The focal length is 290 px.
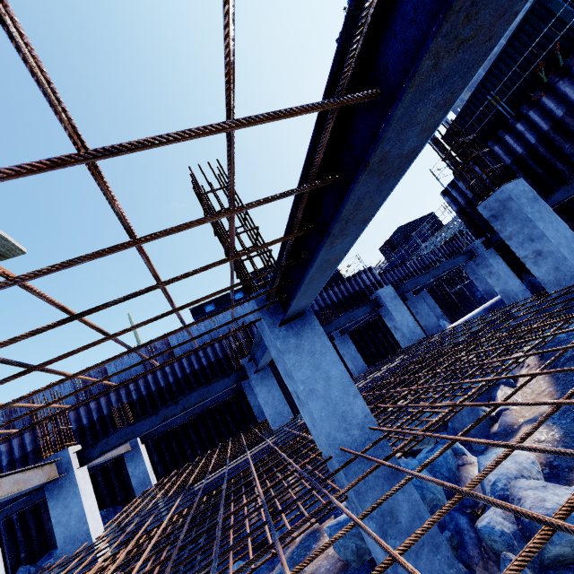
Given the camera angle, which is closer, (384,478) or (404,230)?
(384,478)

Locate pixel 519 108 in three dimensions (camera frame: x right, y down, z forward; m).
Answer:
(9.38, -7.21, 11.56)

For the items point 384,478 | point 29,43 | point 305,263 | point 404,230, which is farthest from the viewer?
point 404,230

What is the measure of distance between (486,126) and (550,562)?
15.3 meters

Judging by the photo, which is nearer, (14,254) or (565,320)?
(14,254)

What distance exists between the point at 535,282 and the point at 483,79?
8.90 m

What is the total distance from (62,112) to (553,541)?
6063 mm

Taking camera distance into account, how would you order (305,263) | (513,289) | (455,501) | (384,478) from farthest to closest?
(513,289) → (384,478) → (305,263) → (455,501)

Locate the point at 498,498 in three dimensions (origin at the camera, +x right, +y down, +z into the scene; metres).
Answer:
(3.34, 3.34, 4.54)

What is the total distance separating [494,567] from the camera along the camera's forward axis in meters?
4.15

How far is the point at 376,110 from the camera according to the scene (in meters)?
1.21

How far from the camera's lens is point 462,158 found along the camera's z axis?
18.6ft

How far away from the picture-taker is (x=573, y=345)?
2.35m

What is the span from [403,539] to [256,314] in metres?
2.79

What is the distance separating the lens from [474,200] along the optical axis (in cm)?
1310

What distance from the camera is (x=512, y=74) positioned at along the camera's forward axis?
11.3 metres

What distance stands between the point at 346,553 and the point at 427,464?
4.60 meters

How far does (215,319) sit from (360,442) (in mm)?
18512

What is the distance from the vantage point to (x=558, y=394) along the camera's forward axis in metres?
7.28

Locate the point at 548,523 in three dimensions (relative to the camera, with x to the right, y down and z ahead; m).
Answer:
(0.93, 0.84, 1.03)

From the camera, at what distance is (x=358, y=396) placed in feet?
10.8

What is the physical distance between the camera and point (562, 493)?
395 cm

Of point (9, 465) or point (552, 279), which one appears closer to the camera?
point (552, 279)
